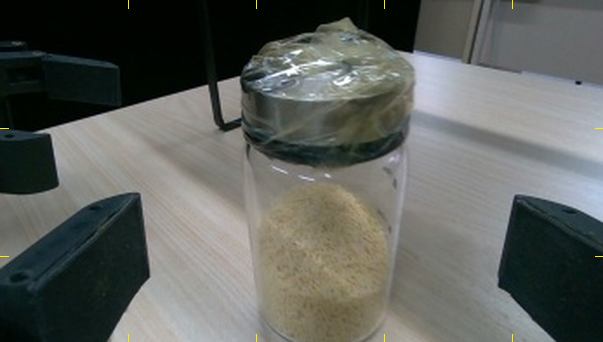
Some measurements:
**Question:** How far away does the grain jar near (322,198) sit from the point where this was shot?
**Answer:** 116 millimetres

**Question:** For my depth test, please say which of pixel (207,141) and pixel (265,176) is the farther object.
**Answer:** Pixel (207,141)

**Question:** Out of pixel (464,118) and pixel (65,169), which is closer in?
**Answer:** Pixel (65,169)

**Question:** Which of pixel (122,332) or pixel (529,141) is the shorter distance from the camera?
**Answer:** Pixel (122,332)

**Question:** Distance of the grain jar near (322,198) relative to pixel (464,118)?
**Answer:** 286 millimetres

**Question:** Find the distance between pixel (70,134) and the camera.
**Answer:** 332 millimetres

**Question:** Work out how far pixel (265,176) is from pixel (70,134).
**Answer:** 292 millimetres

